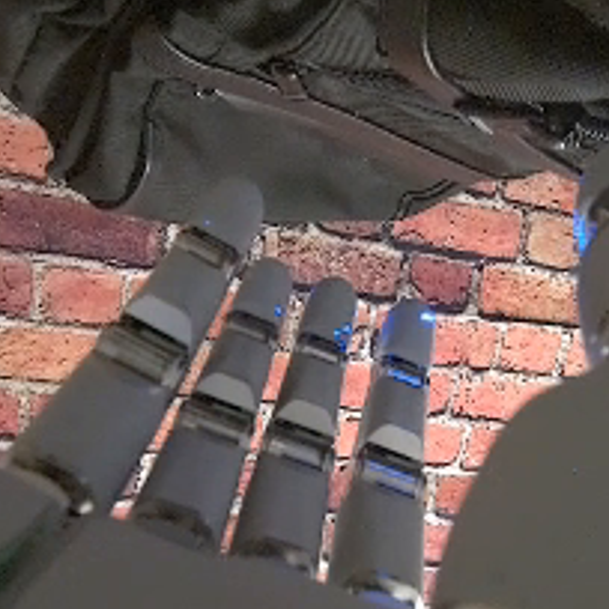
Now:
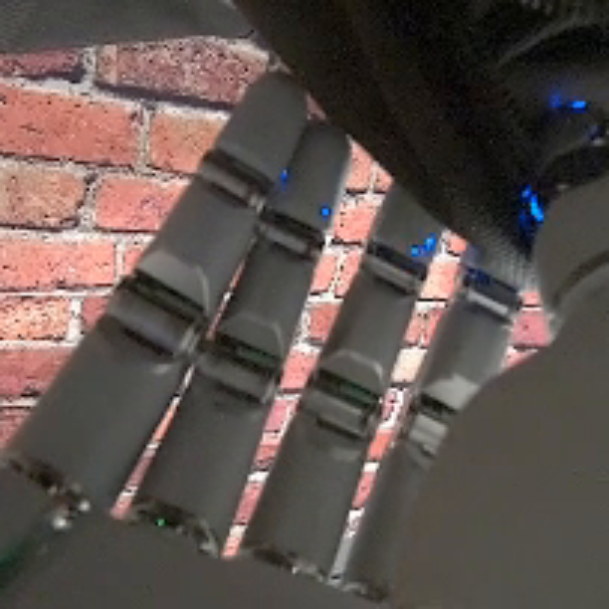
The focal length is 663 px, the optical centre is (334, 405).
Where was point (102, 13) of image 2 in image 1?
[284, 193]
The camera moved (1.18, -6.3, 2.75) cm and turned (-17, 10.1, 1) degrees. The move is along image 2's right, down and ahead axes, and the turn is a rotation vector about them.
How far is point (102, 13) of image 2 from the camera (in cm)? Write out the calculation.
Match in image 1: (284, 193)
Lens distortion: small, but non-square pixels can throw off triangulation
Depth ≈ 36.5 cm
